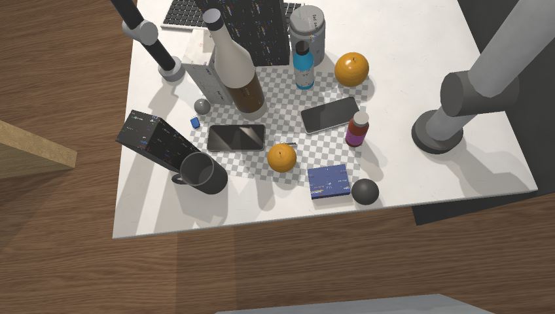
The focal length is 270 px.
**Question:** Which is the far one, the jar at (308, 31) or the spot at (468, 106)?
**Answer:** The jar at (308, 31)

**Question:** quick q: the mug at (200, 172) farther from cam than the bottle at (235, 69)? Yes or no?
**Answer:** Yes

**Question:** How far would I have to move to get from the jar at (308, 31) to the box at (204, 67) in a straight line? Report lengths in cm.
**Answer:** Approx. 24.6 centimeters

**Question:** How far away from the viewer does the spot at (448, 137) sit? Report lengths in cm.
**Answer:** Approx. 57.6 centimeters

**Question:** Okay, the spot at (6, 133) versus the box at (204, 67): which one's closer to the camera?
**Answer:** The box at (204, 67)

**Question:** Give me the depth of the spot at (31, 301). Report lengths in cm.
**Answer:** Approx. 139.8 centimeters

**Question:** what depth is the spot at (446, 147) at
Report lengths in cm.
**Answer:** Approx. 58.1 centimeters

**Question:** The spot at (327, 118) is less than 200 centimeters from camera, true? Yes or no?
**Answer:** Yes

